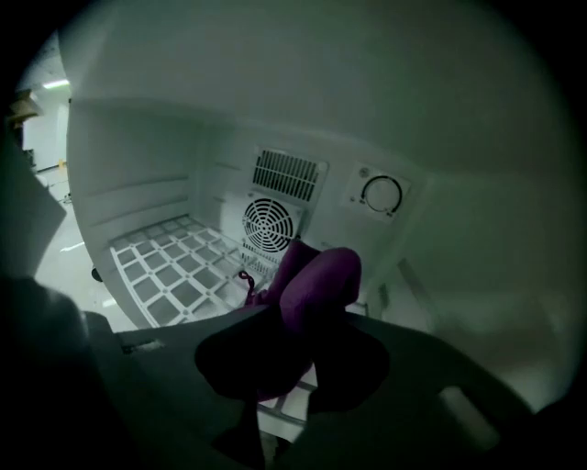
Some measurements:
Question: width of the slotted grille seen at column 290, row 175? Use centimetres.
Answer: 4.5

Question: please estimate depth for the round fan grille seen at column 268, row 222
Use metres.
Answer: 0.183

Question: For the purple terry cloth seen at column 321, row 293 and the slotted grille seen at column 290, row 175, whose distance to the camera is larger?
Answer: slotted grille

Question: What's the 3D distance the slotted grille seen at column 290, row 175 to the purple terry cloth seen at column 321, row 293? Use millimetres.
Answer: 131

